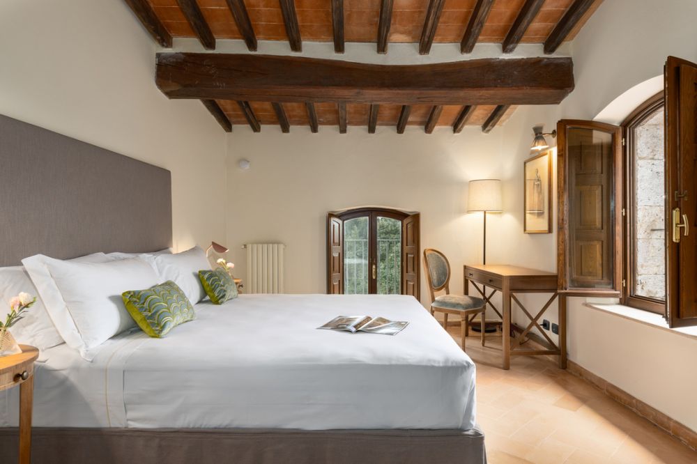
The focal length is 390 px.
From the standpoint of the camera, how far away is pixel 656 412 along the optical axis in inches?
98.0

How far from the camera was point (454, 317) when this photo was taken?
521 centimetres

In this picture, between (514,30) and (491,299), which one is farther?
(491,299)

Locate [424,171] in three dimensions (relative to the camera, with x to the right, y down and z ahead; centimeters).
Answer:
(102, -82, 524)

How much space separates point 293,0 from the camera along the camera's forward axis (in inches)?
116

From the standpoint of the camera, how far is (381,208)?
531cm

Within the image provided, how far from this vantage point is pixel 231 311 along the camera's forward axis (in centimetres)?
265

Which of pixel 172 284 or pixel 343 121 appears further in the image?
pixel 343 121

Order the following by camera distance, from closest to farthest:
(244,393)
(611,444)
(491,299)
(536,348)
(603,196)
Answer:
(244,393)
(611,444)
(603,196)
(536,348)
(491,299)

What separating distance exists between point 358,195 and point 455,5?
261cm

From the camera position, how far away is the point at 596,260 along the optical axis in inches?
126

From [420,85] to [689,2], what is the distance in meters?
1.81

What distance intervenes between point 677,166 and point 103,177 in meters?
3.34

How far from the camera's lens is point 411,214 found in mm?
5230

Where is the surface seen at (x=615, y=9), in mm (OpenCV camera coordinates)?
(1976, -1646, 2893)

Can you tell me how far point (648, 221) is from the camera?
2.99 metres

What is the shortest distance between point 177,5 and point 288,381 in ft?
9.83

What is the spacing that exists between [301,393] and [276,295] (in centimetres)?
168

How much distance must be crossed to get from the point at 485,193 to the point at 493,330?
5.80ft

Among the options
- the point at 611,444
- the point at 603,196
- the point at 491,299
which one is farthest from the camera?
the point at 491,299

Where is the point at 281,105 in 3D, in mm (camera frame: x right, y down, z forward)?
(-778, -1479, 4574)

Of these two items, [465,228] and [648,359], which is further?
[465,228]

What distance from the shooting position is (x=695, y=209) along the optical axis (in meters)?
1.99
